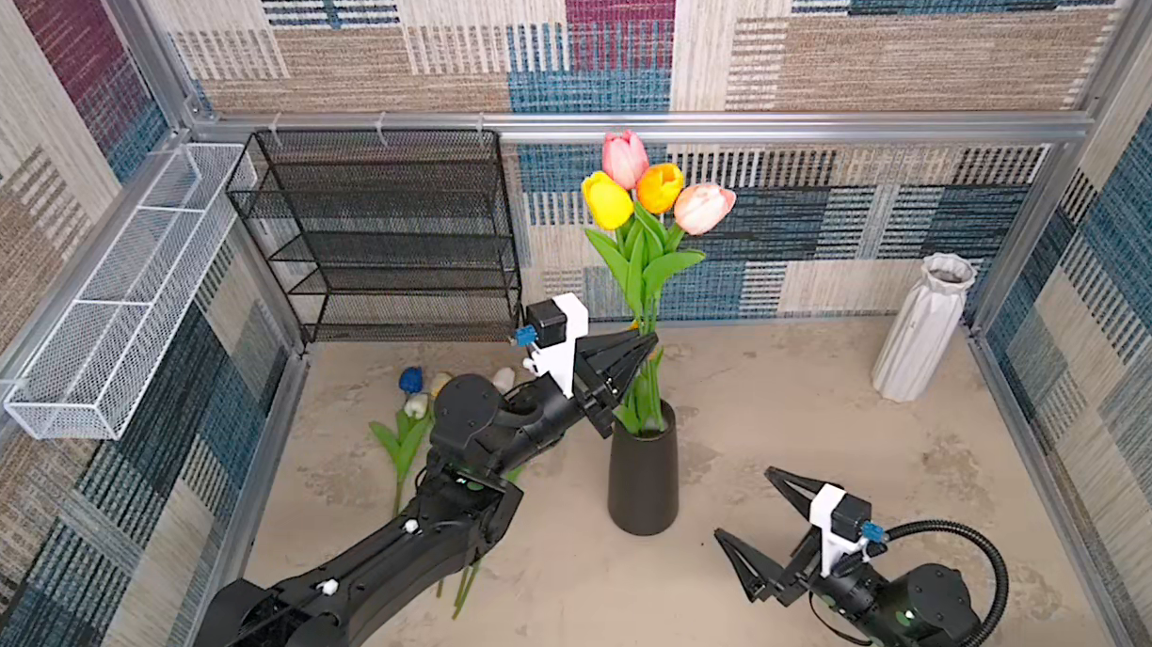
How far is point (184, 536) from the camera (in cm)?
93.2
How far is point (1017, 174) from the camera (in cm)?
108.1
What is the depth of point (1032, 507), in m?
1.018
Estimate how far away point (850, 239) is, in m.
1.177
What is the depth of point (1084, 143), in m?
0.999
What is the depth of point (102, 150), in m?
0.807
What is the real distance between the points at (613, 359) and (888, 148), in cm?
63.6
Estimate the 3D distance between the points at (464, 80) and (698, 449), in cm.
60.9
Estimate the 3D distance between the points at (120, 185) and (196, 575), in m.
0.506
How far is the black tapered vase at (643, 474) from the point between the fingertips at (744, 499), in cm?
18.8
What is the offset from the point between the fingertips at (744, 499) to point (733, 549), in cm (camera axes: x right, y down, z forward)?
-1.5, 4.7, -2.5
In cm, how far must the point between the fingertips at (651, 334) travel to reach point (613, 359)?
5.9
